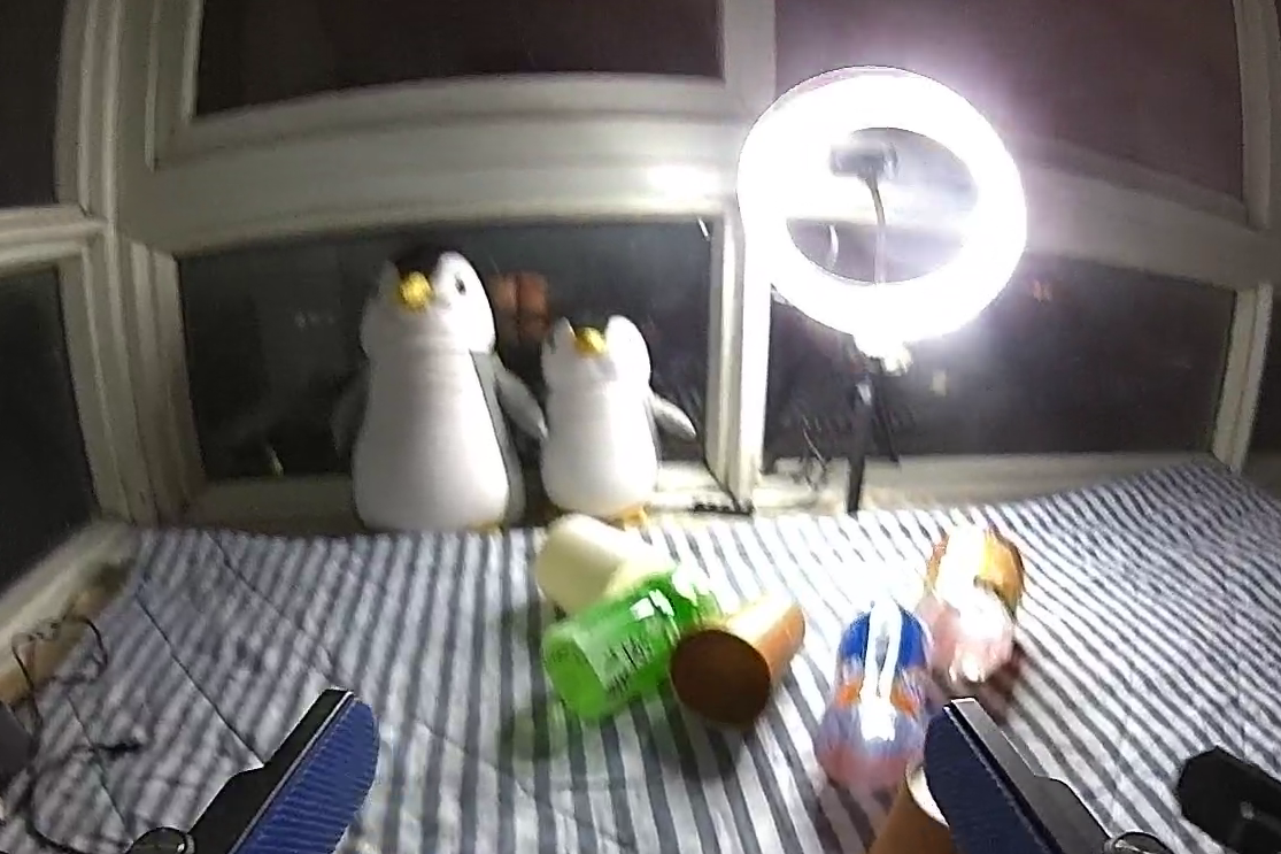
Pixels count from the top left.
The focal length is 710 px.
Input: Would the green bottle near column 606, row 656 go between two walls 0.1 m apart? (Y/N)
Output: Y
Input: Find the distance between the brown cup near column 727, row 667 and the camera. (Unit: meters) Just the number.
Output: 0.444
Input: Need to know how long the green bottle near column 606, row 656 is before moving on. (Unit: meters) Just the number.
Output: 0.126
